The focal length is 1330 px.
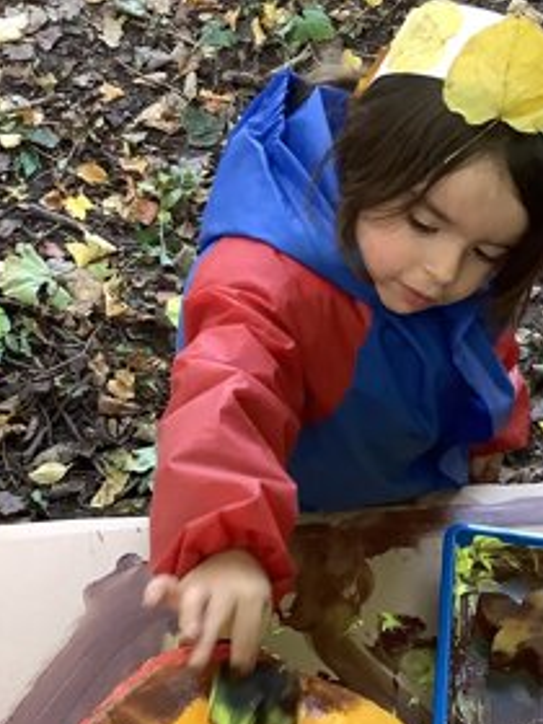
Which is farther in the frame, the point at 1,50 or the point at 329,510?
the point at 1,50

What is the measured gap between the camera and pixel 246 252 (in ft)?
3.99

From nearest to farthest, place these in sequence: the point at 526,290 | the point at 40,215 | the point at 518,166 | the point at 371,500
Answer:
the point at 518,166 < the point at 526,290 < the point at 371,500 < the point at 40,215

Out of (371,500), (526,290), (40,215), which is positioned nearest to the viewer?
(526,290)

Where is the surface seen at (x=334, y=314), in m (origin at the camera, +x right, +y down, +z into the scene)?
(0.06, -0.04, 1.24)

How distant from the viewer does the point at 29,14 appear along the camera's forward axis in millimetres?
2796

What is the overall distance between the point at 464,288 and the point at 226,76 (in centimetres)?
166

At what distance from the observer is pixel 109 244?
91.2 inches

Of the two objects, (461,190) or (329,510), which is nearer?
(461,190)

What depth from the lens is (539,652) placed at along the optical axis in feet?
3.61

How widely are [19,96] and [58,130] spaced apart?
133 millimetres

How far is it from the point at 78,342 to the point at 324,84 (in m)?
0.89

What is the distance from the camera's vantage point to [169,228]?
237 cm

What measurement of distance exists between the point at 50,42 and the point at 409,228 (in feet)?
5.91

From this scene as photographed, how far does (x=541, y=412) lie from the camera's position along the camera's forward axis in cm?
213

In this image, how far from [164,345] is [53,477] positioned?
0.32m

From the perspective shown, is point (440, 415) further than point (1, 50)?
No

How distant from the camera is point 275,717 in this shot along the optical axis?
0.84m

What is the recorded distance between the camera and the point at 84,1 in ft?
9.34

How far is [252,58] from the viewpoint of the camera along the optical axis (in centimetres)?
275

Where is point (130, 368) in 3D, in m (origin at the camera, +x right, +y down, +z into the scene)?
(-0.22, 0.01, 2.12)

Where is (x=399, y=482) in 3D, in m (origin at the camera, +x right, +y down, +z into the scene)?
(0.14, 0.13, 1.46)

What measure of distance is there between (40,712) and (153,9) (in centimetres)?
204
